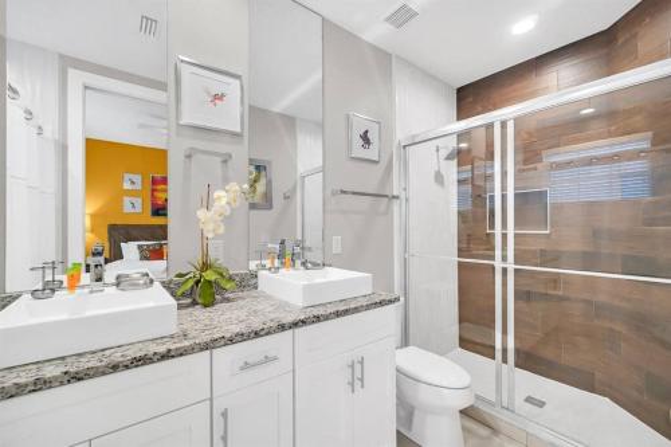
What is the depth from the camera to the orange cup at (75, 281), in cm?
115.9
